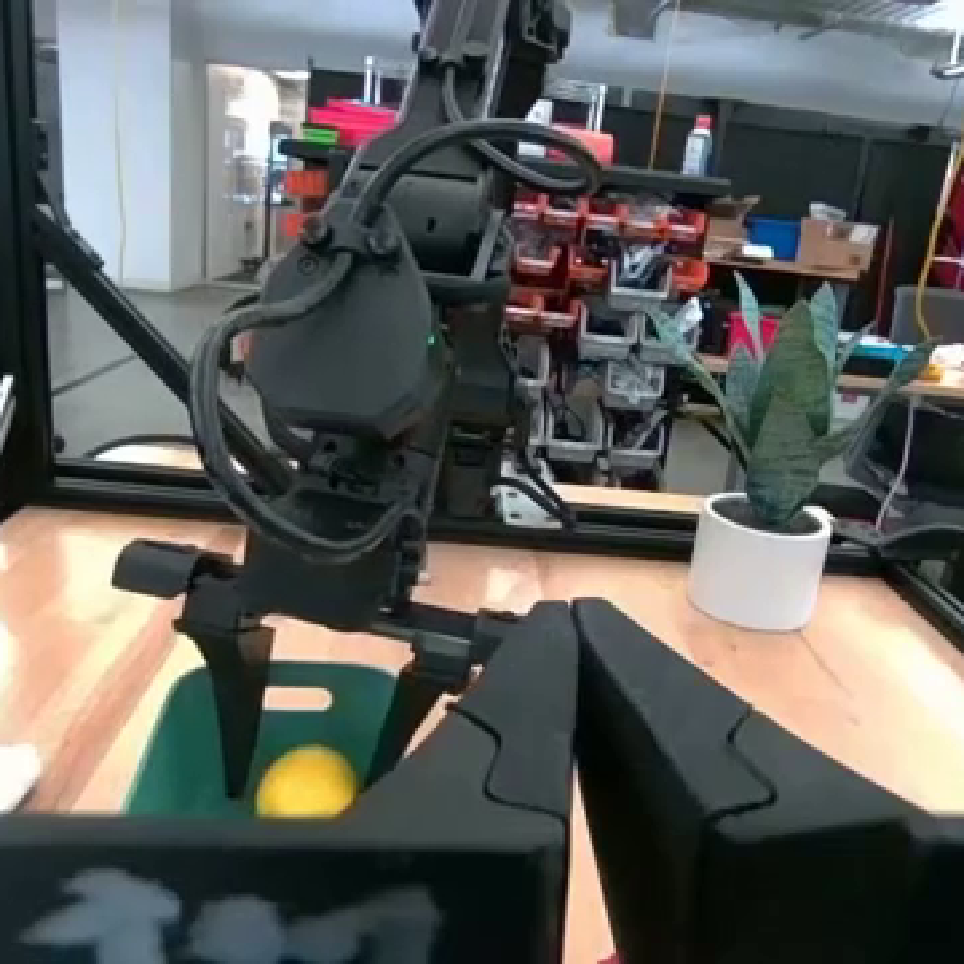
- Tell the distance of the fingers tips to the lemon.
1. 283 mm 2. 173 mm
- 1
